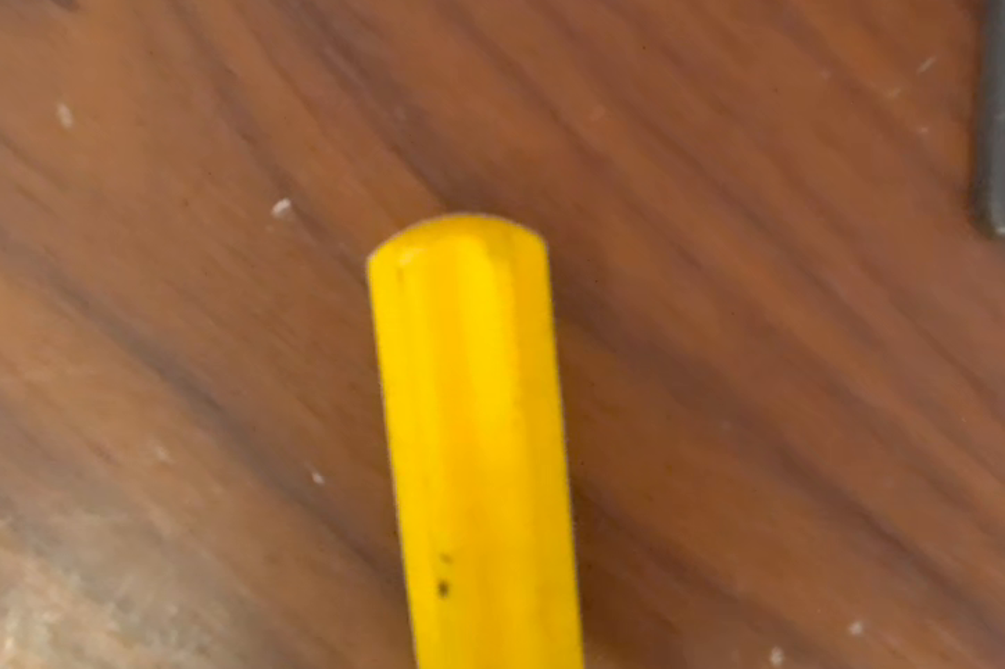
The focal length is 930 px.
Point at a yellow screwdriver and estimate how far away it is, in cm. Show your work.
Position in the image: (455, 274)
Edge pixels: (417, 660), (581, 643)
Size in pixels = √((581 − 417)² + (660 − 643)²) = 165 px
True size ≈ 1.7 cm
Depth = focal length × true size / size in pixels = 930 × 1.7 / 165 = 9.6 cm
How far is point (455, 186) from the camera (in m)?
0.105
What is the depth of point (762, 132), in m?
0.107
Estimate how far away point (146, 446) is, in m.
0.105
